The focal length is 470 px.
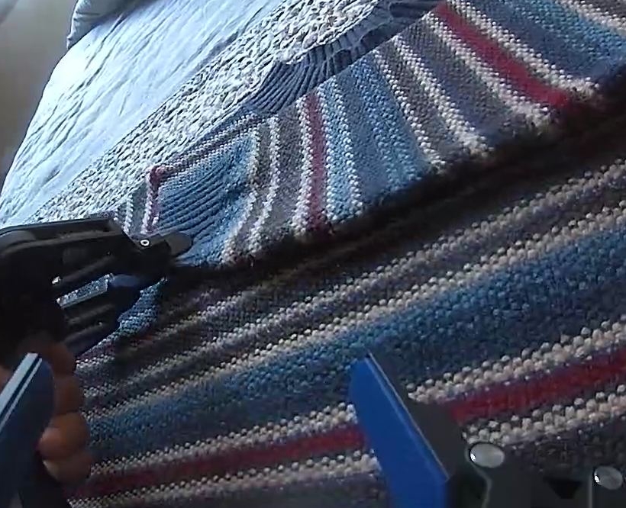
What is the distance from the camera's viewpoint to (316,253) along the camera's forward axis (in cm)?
22.4

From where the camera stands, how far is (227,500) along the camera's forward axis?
179 mm

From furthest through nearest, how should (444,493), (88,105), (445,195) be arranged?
(88,105) → (445,195) → (444,493)

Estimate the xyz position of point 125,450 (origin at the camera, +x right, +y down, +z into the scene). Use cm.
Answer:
(-10.1, 11.3, 23.3)

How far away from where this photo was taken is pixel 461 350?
15.7 cm

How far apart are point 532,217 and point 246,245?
0.142 meters

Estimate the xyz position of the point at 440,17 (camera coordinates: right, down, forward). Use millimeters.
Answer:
(85, -141, 254)

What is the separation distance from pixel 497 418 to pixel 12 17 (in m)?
2.285

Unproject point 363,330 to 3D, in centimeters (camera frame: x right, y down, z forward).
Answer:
(2.1, 3.1, 18.6)

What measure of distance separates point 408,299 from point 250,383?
8.2 cm

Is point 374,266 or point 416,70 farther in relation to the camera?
point 416,70

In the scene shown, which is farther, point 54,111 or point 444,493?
point 54,111

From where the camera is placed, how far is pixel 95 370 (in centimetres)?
29.0

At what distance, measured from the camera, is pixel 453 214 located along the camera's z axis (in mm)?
187

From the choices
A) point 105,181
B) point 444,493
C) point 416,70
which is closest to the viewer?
point 444,493

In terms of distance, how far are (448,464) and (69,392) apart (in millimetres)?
181

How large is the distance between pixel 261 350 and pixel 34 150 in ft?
3.195

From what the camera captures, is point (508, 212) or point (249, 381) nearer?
point (508, 212)

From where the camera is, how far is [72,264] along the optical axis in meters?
0.221

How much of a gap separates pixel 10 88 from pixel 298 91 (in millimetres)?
2200

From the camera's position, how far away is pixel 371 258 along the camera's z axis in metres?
0.204

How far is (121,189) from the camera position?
0.490m

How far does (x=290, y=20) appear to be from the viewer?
43.5 cm
